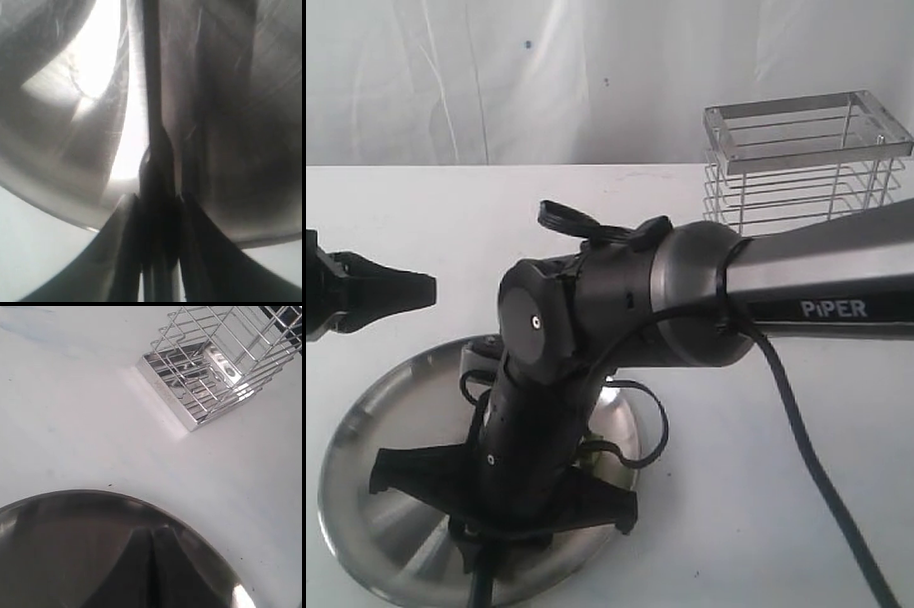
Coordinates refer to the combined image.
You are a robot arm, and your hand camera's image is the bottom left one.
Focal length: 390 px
What depth does the camera see the plate at <14, 572> at in m? Reply in plain English.
Answer:
I'd estimate 0.235 m.
What depth does the camera see the spot at <293, 578> at in m? Reply in plain English.
Answer:
I'd estimate 0.366 m.
What depth does the camera see the spot at <82, 535> at in m? Reply in plain English.
Answer:
I'd estimate 0.273 m.
What depth does the camera see the spot at <138, 580> at in m? Reply in plain English.
Answer:
I'd estimate 0.085 m.
What depth does the camera see the spot at <114, 367> at in m? Reply in plain English.
Answer:
I'd estimate 0.407 m.
